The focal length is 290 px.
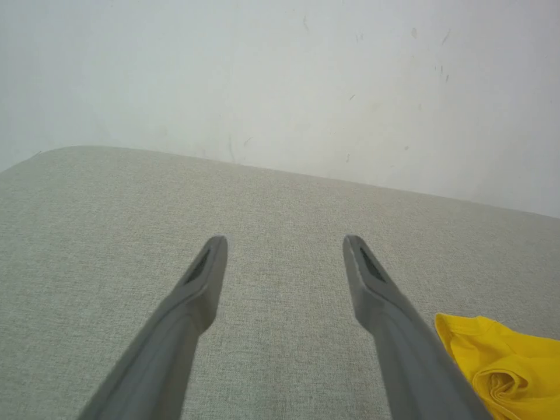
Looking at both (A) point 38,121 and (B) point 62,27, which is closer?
(B) point 62,27

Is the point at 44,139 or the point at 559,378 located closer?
the point at 559,378

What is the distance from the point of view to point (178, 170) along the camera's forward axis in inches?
17.34

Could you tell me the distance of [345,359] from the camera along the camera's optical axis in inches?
8.32

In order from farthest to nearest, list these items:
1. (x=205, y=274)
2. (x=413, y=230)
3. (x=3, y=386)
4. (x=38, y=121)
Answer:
(x=38, y=121) > (x=413, y=230) > (x=3, y=386) > (x=205, y=274)

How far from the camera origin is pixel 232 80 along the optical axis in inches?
22.39

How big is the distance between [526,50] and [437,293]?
576 millimetres

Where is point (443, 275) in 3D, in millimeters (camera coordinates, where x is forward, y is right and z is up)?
(296, 172, -69)

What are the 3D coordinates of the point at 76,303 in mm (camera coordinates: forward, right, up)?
(223, -152, -70)

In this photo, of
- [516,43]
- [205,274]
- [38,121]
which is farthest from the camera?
[38,121]

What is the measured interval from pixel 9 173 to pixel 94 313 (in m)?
0.319

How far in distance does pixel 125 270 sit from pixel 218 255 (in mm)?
195

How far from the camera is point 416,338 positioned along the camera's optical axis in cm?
6.3

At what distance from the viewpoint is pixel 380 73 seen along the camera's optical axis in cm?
55.3

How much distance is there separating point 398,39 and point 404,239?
15.96 inches

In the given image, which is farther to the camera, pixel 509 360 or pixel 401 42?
pixel 401 42

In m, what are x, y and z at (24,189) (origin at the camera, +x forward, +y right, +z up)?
(0.356, -0.309, 0.025)

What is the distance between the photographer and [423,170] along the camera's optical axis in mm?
664

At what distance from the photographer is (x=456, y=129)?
24.04 inches

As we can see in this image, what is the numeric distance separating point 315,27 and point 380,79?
16.0 centimetres

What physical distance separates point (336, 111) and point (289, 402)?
0.537 meters

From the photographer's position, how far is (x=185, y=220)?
32.0 cm

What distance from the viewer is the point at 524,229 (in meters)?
0.442
